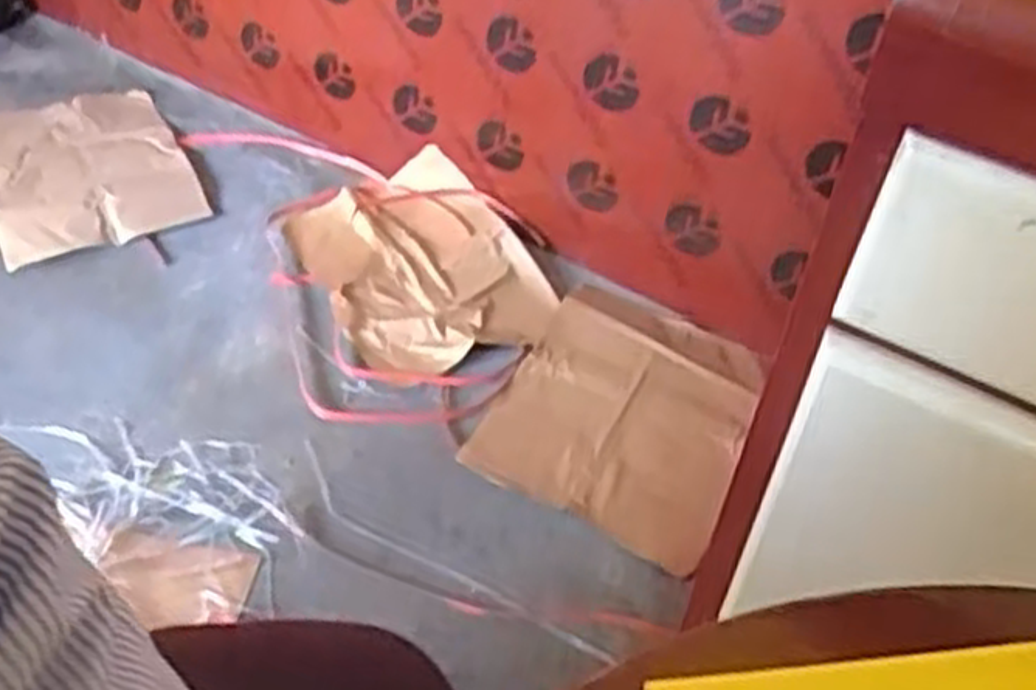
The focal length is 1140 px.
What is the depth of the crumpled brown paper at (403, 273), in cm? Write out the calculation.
Edges: (411, 156), (533, 344)
Physical size ≈ 27.9 cm
Size in the image = √((533 − 411)² + (344 − 156)²) = 224 px
Distance = focal length × physical size ÷ size in the image = 1140 × 27.9 ÷ 224 = 142.0 cm
